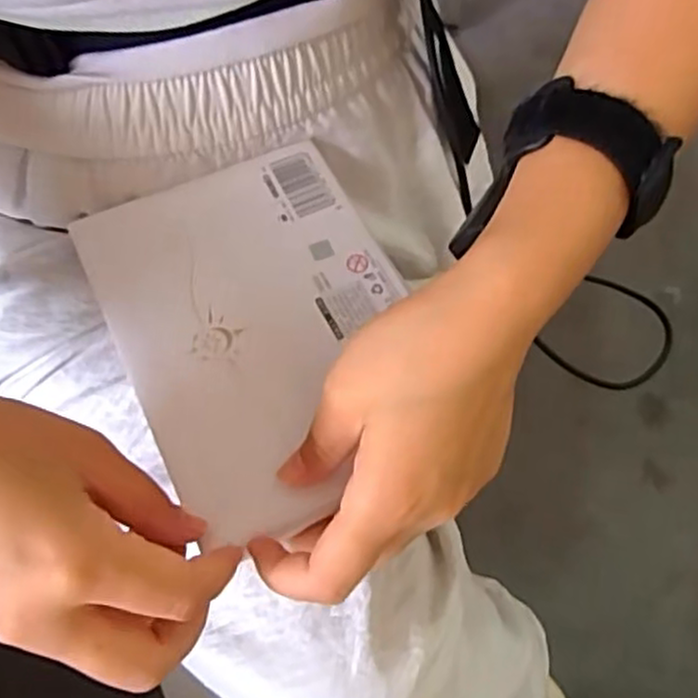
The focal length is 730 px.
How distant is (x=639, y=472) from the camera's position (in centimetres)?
95.3

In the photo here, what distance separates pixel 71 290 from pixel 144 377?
2.99 inches

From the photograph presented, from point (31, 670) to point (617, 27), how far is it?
0.98 m

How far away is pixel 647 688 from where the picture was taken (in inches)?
34.80

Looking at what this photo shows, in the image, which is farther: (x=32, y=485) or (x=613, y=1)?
(x=613, y=1)

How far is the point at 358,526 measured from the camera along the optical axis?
236 millimetres

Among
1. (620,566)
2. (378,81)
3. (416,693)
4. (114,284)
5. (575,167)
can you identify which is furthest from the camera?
(620,566)

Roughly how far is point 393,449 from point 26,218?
0.753 ft

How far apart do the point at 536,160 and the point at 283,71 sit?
141 mm

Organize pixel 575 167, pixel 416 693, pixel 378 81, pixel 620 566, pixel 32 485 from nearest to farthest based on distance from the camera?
1. pixel 32 485
2. pixel 575 167
3. pixel 416 693
4. pixel 378 81
5. pixel 620 566

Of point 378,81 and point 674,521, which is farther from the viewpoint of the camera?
point 674,521

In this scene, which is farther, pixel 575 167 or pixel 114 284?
pixel 114 284

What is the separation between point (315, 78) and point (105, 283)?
5.55 inches

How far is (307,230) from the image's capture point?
0.34 metres

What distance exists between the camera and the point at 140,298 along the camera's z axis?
0.33 meters

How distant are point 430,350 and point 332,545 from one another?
0.07 meters

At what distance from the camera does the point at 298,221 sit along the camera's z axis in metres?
0.35

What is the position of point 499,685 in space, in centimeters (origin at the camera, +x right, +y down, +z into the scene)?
(7.8, 17.3, 37.6)

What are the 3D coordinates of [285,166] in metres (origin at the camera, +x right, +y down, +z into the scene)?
(-0.031, -0.090, 0.362)

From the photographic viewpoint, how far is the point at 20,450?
8.80 inches

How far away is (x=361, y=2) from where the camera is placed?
36.1 centimetres

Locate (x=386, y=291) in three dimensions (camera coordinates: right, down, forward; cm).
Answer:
(1.7, -2.6, 32.9)

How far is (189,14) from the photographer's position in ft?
1.03
